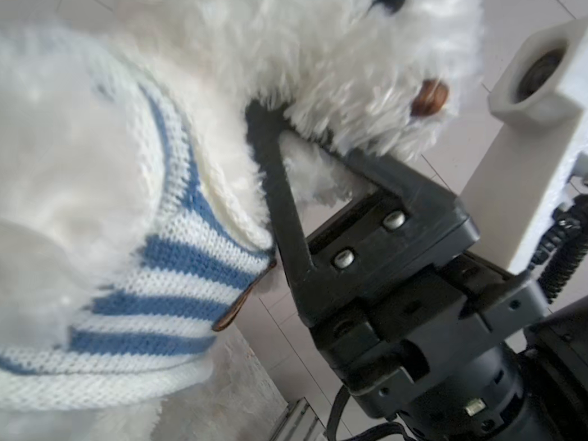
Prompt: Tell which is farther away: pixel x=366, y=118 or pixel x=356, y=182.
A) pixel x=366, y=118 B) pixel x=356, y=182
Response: B

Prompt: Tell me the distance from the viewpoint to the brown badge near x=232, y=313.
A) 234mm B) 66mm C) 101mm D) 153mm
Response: D

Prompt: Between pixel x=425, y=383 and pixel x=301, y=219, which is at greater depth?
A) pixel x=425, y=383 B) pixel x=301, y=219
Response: B

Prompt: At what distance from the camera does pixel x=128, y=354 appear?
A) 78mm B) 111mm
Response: B

